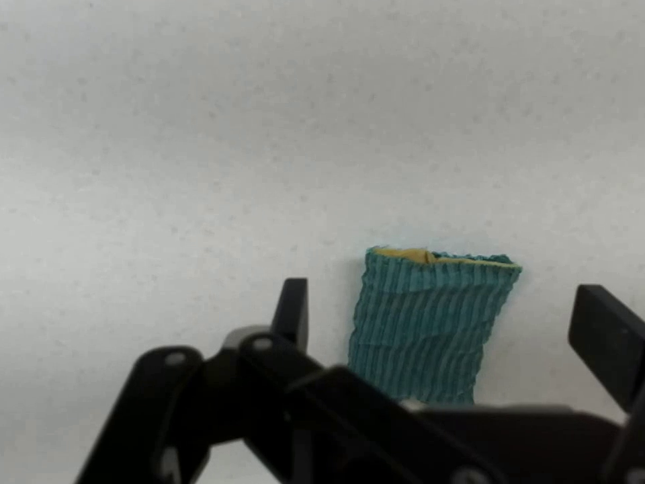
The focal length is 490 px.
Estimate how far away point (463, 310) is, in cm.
26.7
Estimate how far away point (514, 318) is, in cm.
29.3
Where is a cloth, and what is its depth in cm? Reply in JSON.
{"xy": [426, 323], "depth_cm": 27.0}
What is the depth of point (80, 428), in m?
0.327
